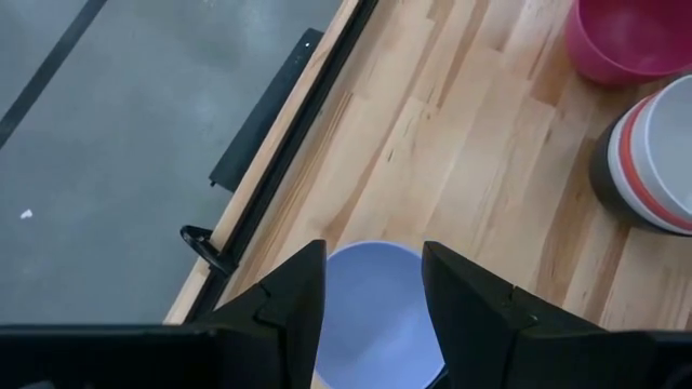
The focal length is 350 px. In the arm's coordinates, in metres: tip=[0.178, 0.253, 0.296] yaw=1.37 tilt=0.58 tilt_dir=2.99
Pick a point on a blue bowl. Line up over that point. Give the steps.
Blue bowl: at (378, 350)
Where the gripper would land: (367, 272)
Offset right in the picture ≈ 0.011 m
Offset up in the picture ≈ -0.084 m
Picture right, in the arm's axes = (cos(yaw), sin(yaw)) = (cos(1.37), sin(1.37)) = (0.199, 0.980)
Picture up, in the arm's axes = (-sin(yaw), cos(yaw)) = (-0.980, 0.199)
Move = offset right × picture right + offset up × picture up = 0.011 × (0.199, 0.980) + (-0.084) × (-0.980, 0.199) = (0.085, -0.006) m
New position = tip + move = (0.178, 0.253) + (0.085, -0.006) = (0.263, 0.247) m
Length of the move = √(0.085² + (-0.006)²) = 0.085 m
Lined up to begin with (within 0.02 m)? 0.085 ≥ 0.02, so no
